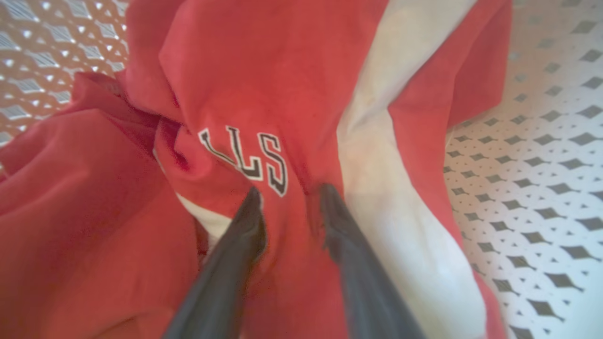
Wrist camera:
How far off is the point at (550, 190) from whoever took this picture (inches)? 4.0
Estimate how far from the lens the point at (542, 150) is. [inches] 4.3
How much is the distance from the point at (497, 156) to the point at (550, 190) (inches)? 1.3
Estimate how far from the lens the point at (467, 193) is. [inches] 5.4
